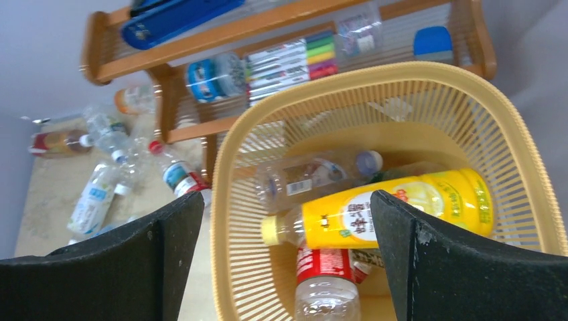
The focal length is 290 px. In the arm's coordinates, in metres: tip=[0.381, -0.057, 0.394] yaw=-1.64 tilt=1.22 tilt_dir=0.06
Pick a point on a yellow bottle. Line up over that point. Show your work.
Yellow bottle: pixel (330, 221)
Where the gripper would land: (336, 221)
Offset right in the image ≈ -0.006 m
Offset up in the image ≈ 0.002 m
Image right, in the arm's axes = (cos(yaw), sin(yaw)) = (cos(-1.64), sin(-1.64)) = (-0.069, -0.998)
Image up, in the arm's axes = (-sin(yaw), cos(yaw)) = (0.998, -0.069)
Move = offset right * image right + offset up * image up = -0.006 * (-0.069, -0.998) + 0.002 * (0.998, -0.069) = (0.002, 0.006) m
Goal = tip + move = (0.381, -0.057) + (0.002, 0.006) = (0.383, -0.051) m
Length of the move = sqrt(0.002^2 + 0.006^2) = 0.006 m
Lined up to begin with (within 0.02 m)? 0.006 < 0.02, so yes
